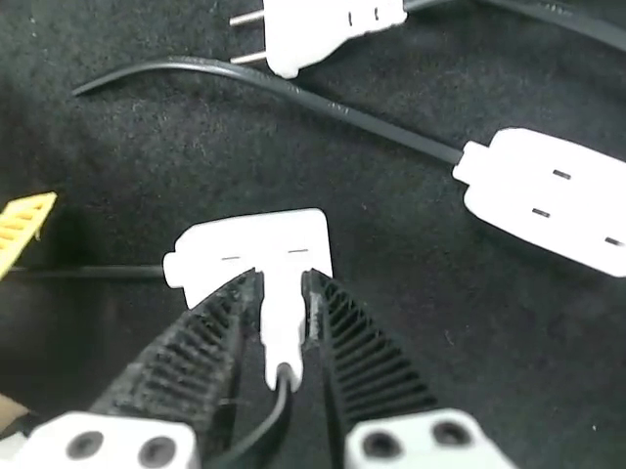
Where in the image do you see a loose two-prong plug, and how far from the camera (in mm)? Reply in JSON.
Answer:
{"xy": [329, 22], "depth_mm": 115}

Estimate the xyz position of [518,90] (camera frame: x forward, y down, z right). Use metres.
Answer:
(0.131, -0.040, 0.062)

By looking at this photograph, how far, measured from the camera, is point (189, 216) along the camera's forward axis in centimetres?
15.2

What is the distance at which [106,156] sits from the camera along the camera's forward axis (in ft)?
0.49

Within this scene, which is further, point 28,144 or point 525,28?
point 28,144

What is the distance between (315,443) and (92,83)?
15.4 cm

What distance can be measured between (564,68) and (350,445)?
11.9 cm

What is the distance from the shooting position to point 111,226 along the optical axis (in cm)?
15.6

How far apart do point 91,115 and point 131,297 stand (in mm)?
65

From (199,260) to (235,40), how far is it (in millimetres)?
67

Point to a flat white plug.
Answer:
[257,257]

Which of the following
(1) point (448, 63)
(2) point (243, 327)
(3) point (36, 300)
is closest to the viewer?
(2) point (243, 327)

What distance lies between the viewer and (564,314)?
0.15 m

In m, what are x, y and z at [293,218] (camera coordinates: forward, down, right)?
(0.137, -0.003, -0.004)

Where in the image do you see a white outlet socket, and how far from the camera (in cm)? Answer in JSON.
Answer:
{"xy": [547, 201], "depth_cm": 12.0}

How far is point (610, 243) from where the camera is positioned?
0.393 feet

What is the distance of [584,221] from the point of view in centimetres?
11.9

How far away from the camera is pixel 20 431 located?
185mm

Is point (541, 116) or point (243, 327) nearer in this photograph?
point (243, 327)

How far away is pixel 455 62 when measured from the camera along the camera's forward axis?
0.13m
